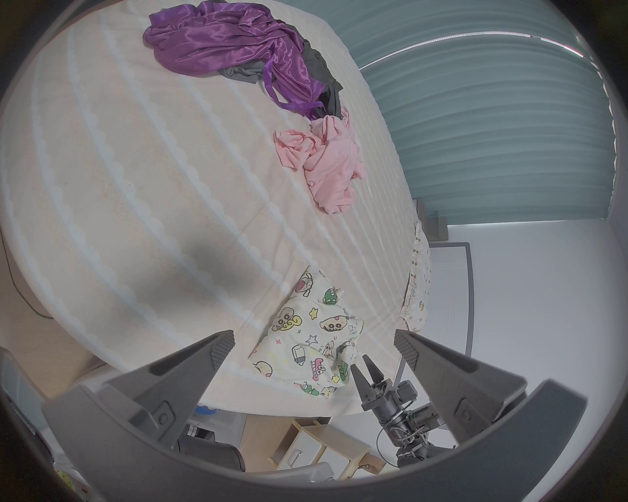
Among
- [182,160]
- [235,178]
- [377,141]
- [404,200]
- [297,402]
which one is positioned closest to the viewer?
[182,160]

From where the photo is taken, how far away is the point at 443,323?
3.262 ft

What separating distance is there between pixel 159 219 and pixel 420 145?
1700mm

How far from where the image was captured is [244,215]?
245 millimetres

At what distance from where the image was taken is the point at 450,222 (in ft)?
4.959

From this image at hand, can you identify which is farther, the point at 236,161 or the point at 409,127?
the point at 409,127

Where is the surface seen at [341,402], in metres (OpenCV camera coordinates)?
(0.094, 0.493, 0.432)

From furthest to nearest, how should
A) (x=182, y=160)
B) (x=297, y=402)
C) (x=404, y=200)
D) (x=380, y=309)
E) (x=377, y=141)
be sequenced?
1. (x=404, y=200)
2. (x=377, y=141)
3. (x=380, y=309)
4. (x=297, y=402)
5. (x=182, y=160)

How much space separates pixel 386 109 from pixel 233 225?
5.045 feet

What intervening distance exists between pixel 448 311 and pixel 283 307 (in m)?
1.350

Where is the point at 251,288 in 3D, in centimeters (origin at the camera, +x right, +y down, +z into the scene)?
(-9.5, 5.8, 24.9)

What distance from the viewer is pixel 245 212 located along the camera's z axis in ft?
0.808

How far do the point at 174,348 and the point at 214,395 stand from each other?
0.101m

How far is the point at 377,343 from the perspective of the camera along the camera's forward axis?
0.620 meters

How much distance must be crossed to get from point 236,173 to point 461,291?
1585 millimetres

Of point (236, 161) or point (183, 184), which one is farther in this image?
point (236, 161)

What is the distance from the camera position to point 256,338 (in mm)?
248

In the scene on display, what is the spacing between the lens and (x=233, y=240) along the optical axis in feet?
0.757

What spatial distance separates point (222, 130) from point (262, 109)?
4.23 inches

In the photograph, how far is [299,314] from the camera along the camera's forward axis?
0.858ft

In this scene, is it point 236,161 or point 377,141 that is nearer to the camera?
point 236,161

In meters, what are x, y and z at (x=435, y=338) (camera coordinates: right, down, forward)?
(0.874, 0.625, 0.963)

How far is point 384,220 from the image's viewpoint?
683mm
